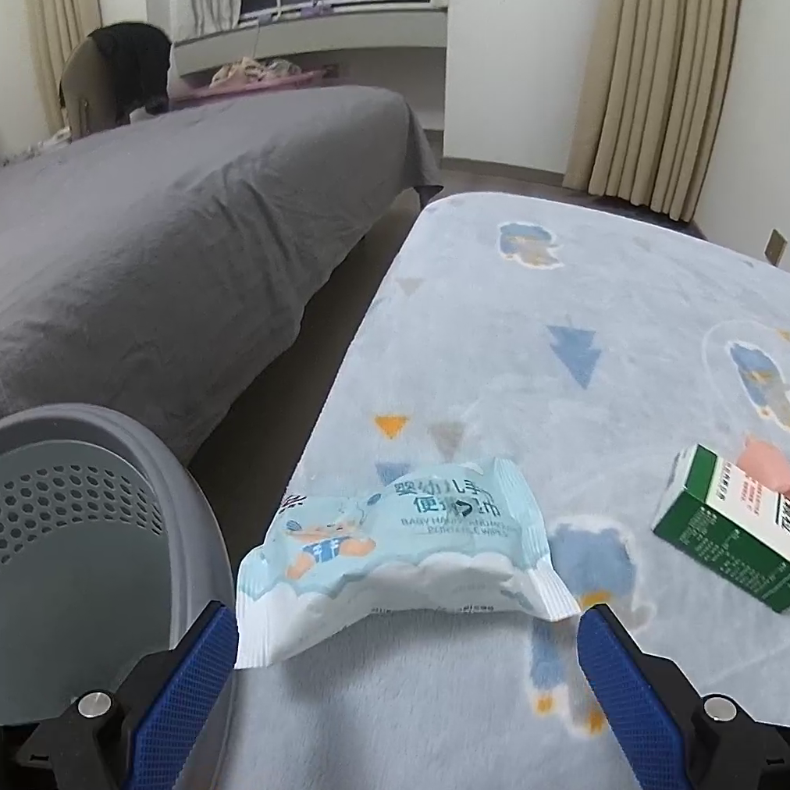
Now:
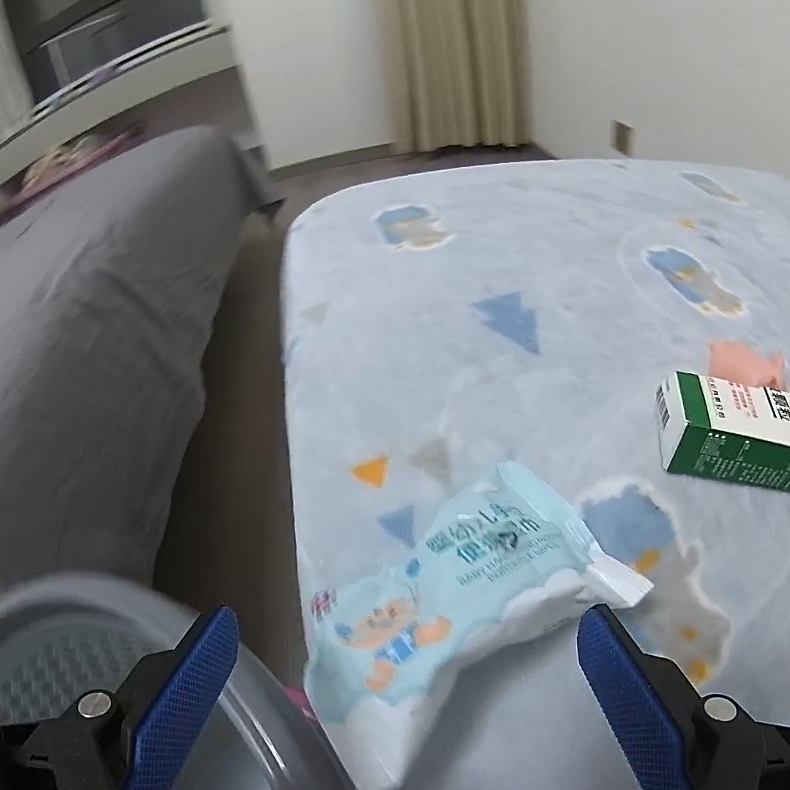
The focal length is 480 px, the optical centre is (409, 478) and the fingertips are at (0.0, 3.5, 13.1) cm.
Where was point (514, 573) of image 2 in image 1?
[452, 535]
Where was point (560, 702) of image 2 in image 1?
[454, 683]
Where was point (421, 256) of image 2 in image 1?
[523, 271]
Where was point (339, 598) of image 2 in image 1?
[305, 502]
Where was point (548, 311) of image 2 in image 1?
[613, 357]
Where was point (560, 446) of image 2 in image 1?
[564, 470]
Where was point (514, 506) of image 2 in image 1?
[488, 490]
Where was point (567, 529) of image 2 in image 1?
[528, 533]
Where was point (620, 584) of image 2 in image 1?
[551, 597]
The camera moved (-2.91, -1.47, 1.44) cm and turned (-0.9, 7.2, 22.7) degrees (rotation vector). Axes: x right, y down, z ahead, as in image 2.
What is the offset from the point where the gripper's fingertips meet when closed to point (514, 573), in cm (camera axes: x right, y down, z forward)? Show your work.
In image 1: (452, 535)
Lens distortion: small
Without the rotation = (452, 535) rotated by (0.9, -7.2, -22.7) degrees = (410, 518)
Disparity in x = 410 - 514 = -104 px
Pixels from centre = 410 - 409 = 1 px
Depth = (focal length * move right - pixels from centre * move ahead) / disparity = (480 * (-2.91) - 1 * 1.44) / (-104) = (-1396.8 - 1.44) / (-104) = -1398.24 / (-104) = 13.4 cm
Right of the camera = (x - centre x) * depth / focal length = (514 - 409) * 13.4 / 480 = 2.9 cm
Down from the camera = (y - centre y) * depth / focal length = (573 - 478) * 13.4 / 480 = 2.7 cm
From the fingertips = (right, down, depth) - fingertips = (2.9, 2.7, 13.4) - (0.0, 3.5, 13.1) = (2.9, -0.8, 0.3) cm
If I closed now, would that point be between the fingertips? maybe
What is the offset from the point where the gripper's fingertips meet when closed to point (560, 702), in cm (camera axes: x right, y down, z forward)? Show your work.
In image 1: (454, 683)
Lens distortion: too large to triangulate
Depth by eye ~ 14.1 cm
Right of the camera ~ 5.0 cm
Down from the camera ~ 7.4 cm
From the fingertips = (right, down, depth) - fingertips = (5.0, 7.4, 14.1) - (0.0, 3.5, 13.1) = (5.0, 3.9, 1.0) cm
If I closed now, would that point be between the fingertips? no
